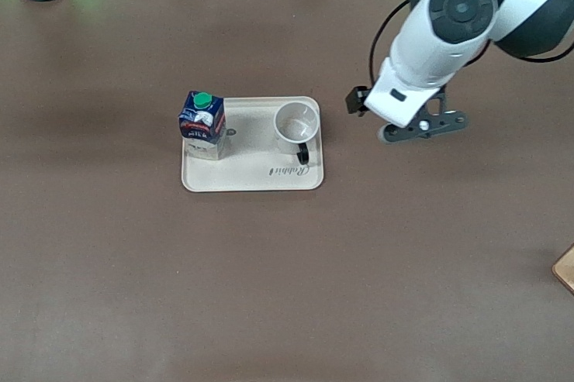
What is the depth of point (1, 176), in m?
1.12
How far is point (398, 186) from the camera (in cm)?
109.3
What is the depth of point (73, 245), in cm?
107.4
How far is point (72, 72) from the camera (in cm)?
121.0
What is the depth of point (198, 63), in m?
1.22
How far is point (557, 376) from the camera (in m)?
0.96
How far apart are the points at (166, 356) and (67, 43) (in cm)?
75.8
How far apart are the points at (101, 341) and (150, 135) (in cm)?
43.9
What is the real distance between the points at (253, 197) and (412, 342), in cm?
42.4
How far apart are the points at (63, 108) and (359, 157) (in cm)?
68.3
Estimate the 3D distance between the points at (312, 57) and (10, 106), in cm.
71.4
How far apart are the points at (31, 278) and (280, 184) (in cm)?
54.8
